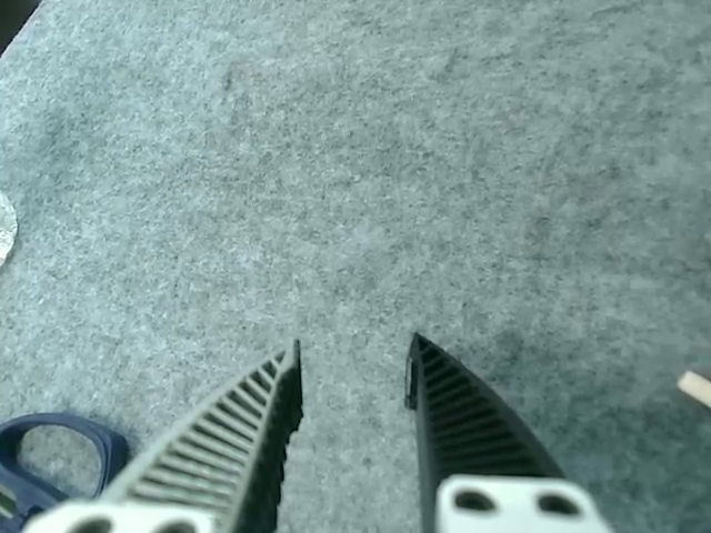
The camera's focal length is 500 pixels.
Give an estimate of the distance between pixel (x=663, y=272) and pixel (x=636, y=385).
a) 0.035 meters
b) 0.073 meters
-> a
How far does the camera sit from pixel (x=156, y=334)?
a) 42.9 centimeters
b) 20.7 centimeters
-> b
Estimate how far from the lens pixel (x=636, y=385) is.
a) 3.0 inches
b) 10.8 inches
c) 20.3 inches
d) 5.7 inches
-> d
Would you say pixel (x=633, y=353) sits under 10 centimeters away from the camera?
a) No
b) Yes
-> a
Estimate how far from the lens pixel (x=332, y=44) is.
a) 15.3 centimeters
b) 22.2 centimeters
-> b
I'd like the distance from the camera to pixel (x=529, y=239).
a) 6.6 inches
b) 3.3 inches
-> a
